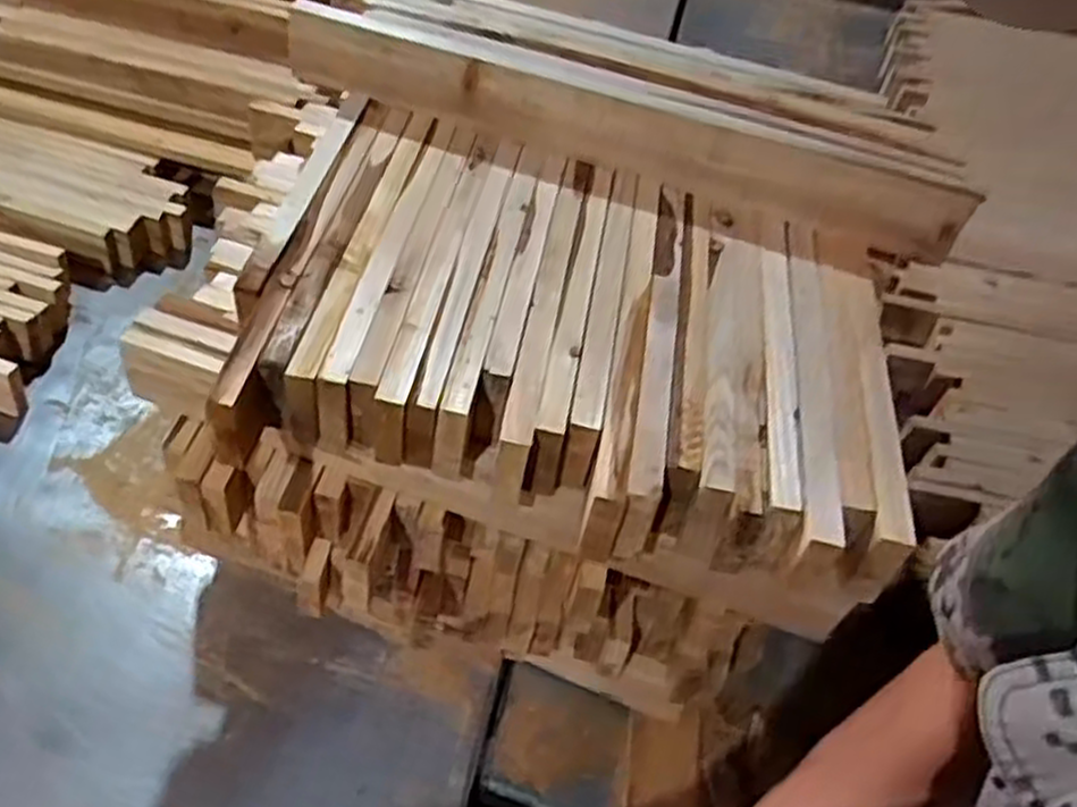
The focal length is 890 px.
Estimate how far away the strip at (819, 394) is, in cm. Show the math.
Opposite edges: (811, 232), (817, 554)
Physical span ≈ 20.9 cm
Span in the image = √((817 − 811)² + (554 − 232)²) = 322 px
Distance = focal length × physical span / span in the image = 890 × 20.9 / 322 = 57.8 cm
